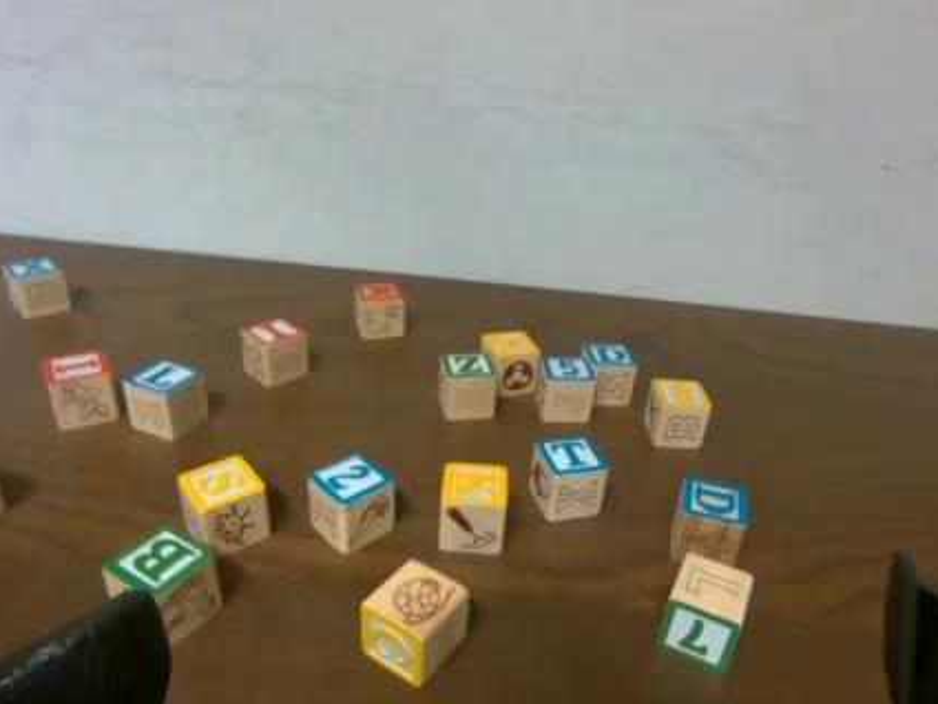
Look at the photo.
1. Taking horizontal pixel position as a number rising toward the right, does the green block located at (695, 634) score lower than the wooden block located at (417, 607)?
no
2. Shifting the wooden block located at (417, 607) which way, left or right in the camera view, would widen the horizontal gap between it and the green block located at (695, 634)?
left
